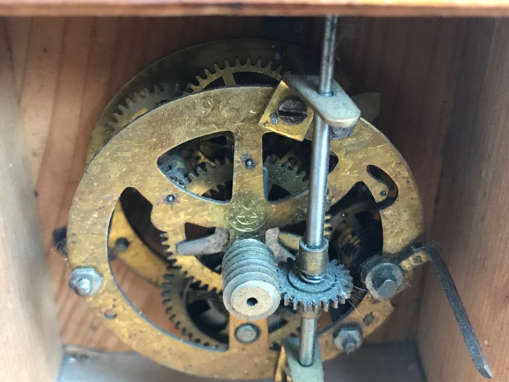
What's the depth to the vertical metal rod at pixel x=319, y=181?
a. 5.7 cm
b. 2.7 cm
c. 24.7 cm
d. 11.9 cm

d.

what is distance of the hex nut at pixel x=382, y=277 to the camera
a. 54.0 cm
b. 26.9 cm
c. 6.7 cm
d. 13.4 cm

d.

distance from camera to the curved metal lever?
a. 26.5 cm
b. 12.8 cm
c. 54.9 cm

b.

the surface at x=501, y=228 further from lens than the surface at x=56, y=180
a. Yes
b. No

b.

